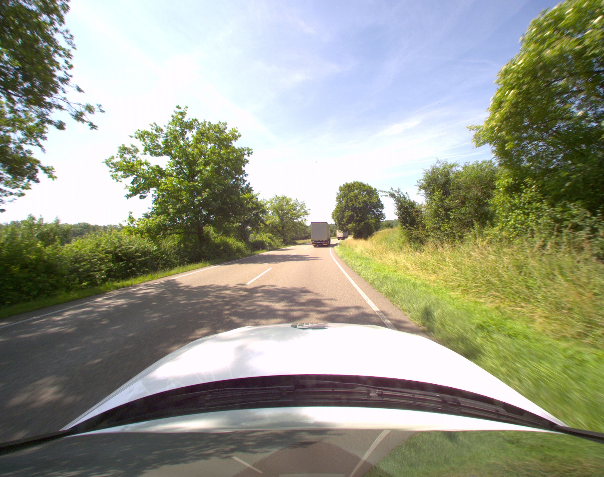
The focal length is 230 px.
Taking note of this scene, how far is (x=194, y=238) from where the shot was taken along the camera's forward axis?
17420mm

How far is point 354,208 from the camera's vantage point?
4443 centimetres

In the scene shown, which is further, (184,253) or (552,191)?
(184,253)

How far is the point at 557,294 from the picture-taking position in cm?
350

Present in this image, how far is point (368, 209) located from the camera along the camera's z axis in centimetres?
4597

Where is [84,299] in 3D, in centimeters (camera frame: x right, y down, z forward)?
(-612, 170, 622)

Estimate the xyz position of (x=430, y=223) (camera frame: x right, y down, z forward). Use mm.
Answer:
(6673, -732, 12149)

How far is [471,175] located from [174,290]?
1244 cm

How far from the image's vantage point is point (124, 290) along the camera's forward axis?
292 inches

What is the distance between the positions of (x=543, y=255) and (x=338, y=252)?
622 inches

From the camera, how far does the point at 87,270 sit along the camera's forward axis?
870cm

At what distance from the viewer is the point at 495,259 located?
610 centimetres

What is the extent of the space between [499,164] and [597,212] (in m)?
2.89

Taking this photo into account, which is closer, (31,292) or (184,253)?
(31,292)

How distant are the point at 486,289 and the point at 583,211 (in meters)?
2.91

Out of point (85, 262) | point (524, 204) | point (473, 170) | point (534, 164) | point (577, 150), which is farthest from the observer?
point (473, 170)

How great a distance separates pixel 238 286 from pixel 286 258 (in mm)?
10382

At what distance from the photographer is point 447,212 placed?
413 inches

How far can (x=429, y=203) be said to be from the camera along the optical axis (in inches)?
483

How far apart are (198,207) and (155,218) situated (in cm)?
384

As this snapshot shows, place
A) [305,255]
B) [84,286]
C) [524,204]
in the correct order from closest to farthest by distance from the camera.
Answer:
1. [524,204]
2. [84,286]
3. [305,255]

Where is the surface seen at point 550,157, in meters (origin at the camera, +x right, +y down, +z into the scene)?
(6.25, -2.01, 5.78)

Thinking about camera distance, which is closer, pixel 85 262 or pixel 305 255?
pixel 85 262
